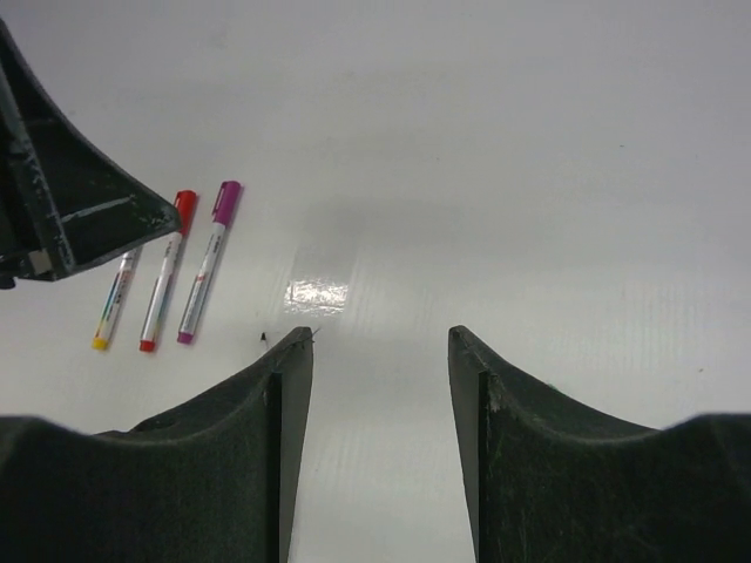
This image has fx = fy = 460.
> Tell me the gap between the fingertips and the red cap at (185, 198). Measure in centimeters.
30.6
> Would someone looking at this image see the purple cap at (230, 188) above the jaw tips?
yes
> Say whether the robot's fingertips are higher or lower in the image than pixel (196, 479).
higher
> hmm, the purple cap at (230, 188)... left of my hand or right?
left
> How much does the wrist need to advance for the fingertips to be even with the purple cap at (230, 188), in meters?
0.224
